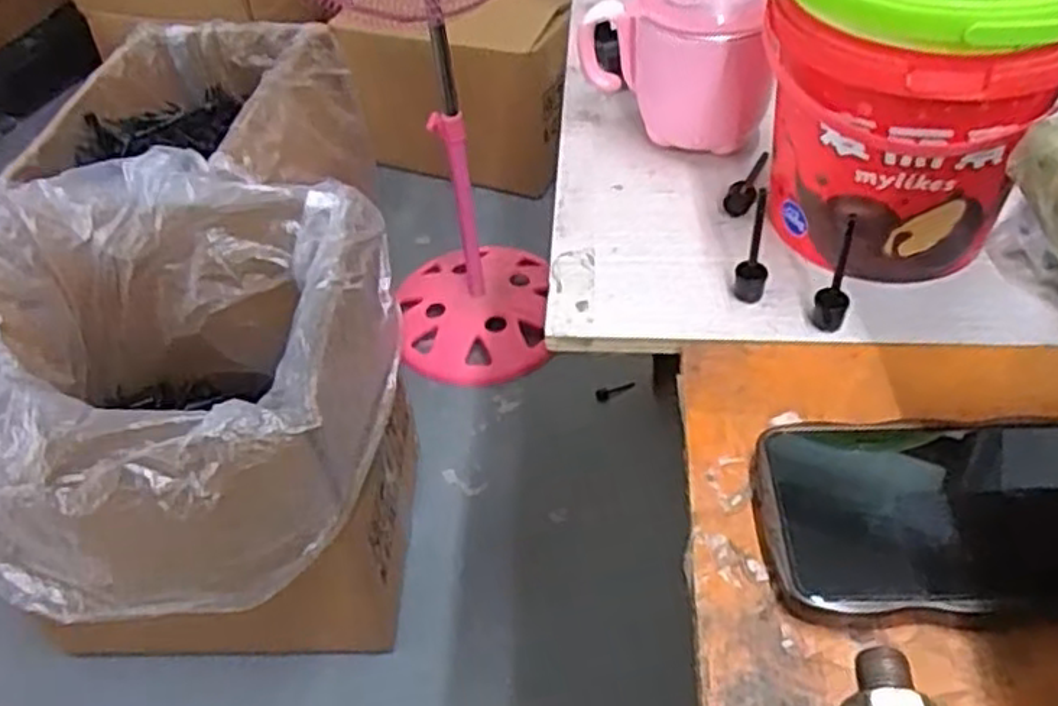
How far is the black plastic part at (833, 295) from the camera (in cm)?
39.6
